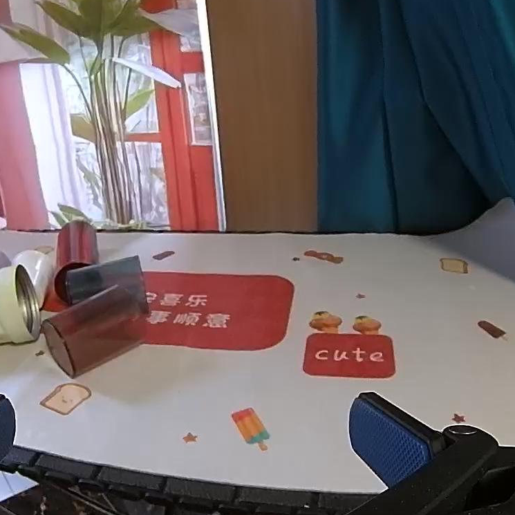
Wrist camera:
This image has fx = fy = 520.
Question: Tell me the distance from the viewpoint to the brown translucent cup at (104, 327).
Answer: 21.4 inches.

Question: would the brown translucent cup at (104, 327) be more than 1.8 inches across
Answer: Yes.

